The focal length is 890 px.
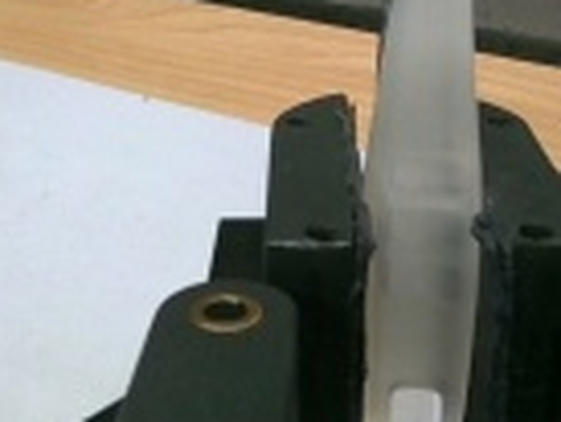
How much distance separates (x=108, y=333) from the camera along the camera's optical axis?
274mm

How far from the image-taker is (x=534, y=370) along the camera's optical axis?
79 mm

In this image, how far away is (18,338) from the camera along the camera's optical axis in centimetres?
27.8

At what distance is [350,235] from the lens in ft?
0.259

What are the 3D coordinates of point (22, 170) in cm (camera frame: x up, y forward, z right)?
(1.6, 33.6, -9.6)

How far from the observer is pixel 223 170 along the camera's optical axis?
1.048 feet

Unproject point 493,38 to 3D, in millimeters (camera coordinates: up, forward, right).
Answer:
(278, 1402, 344)

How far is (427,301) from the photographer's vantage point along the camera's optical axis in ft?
0.268

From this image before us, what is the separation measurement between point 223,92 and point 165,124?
2.04 inches

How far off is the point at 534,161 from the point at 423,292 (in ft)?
0.067

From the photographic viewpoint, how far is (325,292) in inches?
3.09

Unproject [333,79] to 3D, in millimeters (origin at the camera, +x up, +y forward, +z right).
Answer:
(57, 380, 23)

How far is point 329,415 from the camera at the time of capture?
82 mm

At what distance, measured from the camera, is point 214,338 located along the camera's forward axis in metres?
0.069

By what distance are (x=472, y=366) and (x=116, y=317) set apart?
0.675 ft

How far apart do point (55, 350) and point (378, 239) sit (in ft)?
0.682

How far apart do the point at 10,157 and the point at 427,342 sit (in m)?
0.286
